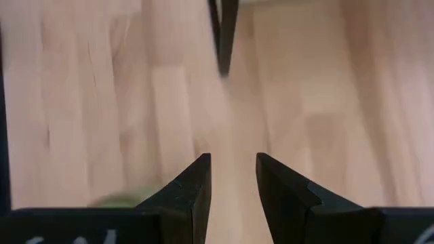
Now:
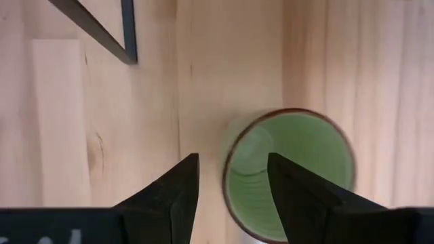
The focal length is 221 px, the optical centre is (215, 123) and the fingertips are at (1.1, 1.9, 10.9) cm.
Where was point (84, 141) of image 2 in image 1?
[191, 141]
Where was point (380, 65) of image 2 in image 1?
out of view
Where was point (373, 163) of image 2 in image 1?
out of view
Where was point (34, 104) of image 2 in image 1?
[154, 115]
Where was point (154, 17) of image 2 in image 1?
[240, 37]
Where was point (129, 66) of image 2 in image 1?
[221, 78]
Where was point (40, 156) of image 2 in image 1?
[159, 153]
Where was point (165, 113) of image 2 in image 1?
[254, 113]
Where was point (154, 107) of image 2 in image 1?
[245, 109]
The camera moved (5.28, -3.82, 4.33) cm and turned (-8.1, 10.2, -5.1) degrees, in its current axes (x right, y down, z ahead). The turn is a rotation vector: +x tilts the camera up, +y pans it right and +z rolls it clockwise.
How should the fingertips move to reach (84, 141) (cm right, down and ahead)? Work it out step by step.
Same point in image 1: (191, 141)
Lens distortion: small
With the camera's turn undone = (191, 141) rotated by (8.1, -10.2, 5.1) degrees = (150, 106)
Shift in x = 150 − 84 = 66 px
Pixels from centre = 150 − 215 = -65 px
Depth = (focal length × move right − pixels from centre × move ahead) ÷ shift = (221 × 5.28 − (-65) × 4.33) ÷ 66 = (1166.88 − (-281.45)) ÷ 66 = 1448.33 ÷ 66 = 21.9 cm
Right of the camera = (x − centre x) × depth ÷ focal length = (84 − 215) × 21.9 ÷ 221 = -13.0 cm
Down from the camera = (y − centre y) × depth ÷ focal length = (141 − 123) × 21.9 ÷ 221 = 1.8 cm
From the fingertips = (right, down, depth) − fingertips = (-13.0, 1.8, 21.9) − (1.1, 1.9, 10.9) = (-14.1, -0.1, 11.0) cm
Between the fingers? no
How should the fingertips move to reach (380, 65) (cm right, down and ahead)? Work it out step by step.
Same point in image 1: out of view, so can't triangulate
Estimated depth ≈ 25.1 cm
Right of the camera ≈ 19.1 cm
Down from the camera ≈ -6.7 cm
From the fingertips = (right, down, depth) − fingertips = (19.1, -6.7, 25.1) − (1.1, 1.9, 10.9) = (18.0, -8.6, 14.2) cm
Between the fingers? no
